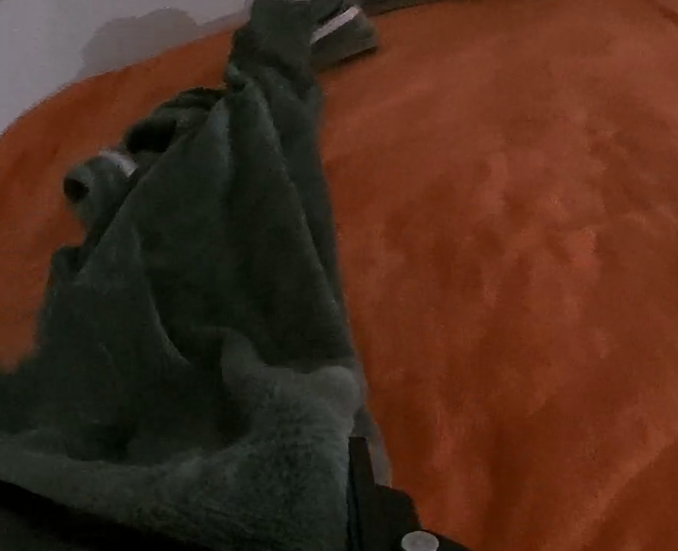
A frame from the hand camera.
Depth reading at pixel (x=321, y=62)? [cm] Roughly is fine. Just the number. 62
Depth reading at pixel (x=535, y=465)? [cm] Roughly is fine. Just the number. 25
Depth reading at pixel (x=371, y=219)? [cm] Roughly is fine. Just the number. 41
Depth reading at pixel (x=30, y=318)? [cm] Roughly is fine. Just the number. 50
Depth reading at pixel (x=22, y=192)? [cm] Roughly is fine. Just the number. 76
